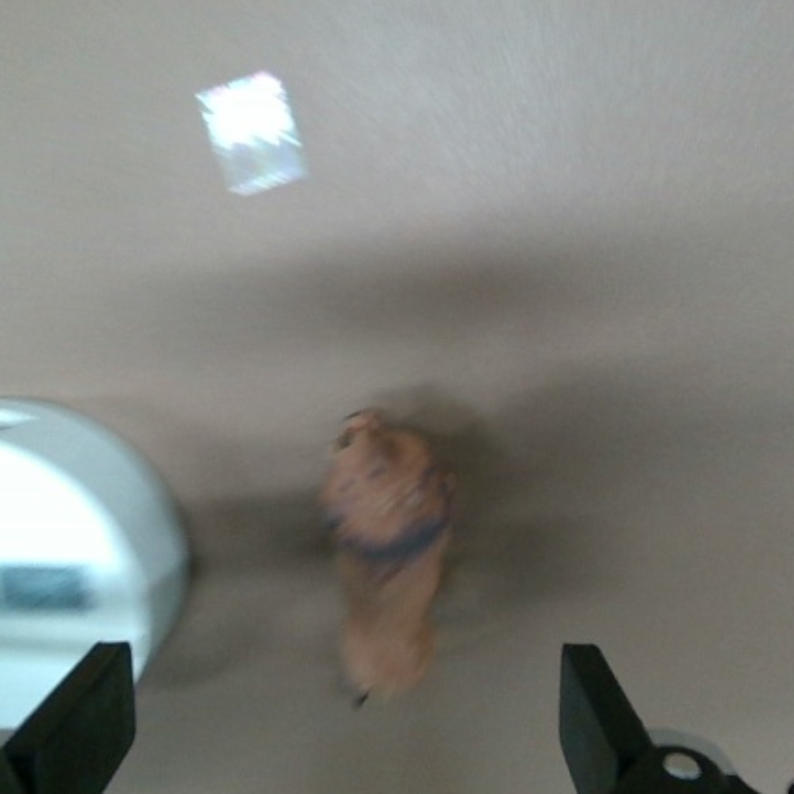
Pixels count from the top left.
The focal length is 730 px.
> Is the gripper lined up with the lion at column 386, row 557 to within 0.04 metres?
Yes.
